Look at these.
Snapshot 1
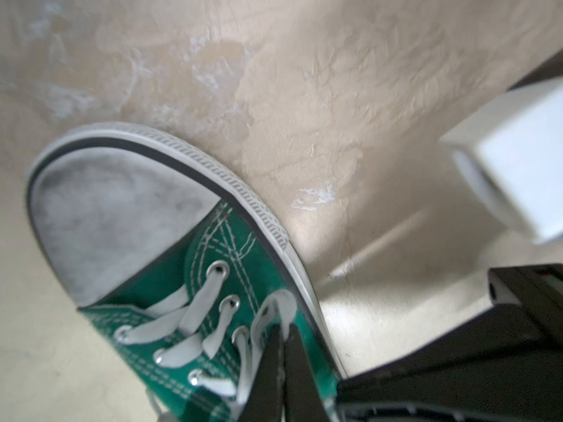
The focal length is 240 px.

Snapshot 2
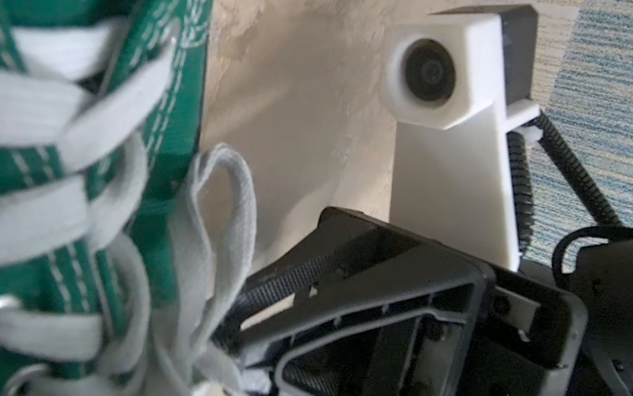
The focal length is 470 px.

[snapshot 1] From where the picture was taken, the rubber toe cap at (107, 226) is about 88 millimeters away.
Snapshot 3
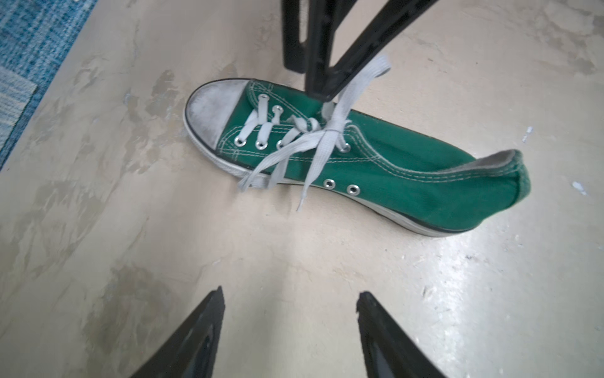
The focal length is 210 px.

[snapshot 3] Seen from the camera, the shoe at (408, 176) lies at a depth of 142 millimeters.
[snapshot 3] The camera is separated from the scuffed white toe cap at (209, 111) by 185 millimeters.
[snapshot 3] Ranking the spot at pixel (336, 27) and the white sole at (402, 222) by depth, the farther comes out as the white sole at (402, 222).
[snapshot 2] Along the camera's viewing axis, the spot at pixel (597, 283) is 207 millimeters out.
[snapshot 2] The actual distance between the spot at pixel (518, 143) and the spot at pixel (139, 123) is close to 149 millimeters.
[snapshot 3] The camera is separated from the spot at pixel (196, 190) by 216 millimeters.
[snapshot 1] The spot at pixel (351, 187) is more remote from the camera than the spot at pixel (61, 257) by 41 millimeters.
